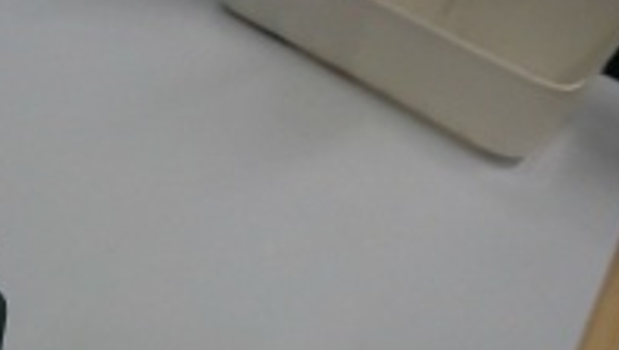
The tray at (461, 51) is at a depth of 0.361 m.
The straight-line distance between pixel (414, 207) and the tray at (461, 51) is 0.090 m.
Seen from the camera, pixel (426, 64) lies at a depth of 0.376 m.
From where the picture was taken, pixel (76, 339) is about 0.203 m away.
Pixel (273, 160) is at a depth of 0.318 m.
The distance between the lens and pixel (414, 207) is 0.325 m.
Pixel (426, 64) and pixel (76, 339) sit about 0.244 m from each other.
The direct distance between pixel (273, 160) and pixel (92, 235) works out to 0.103 m.
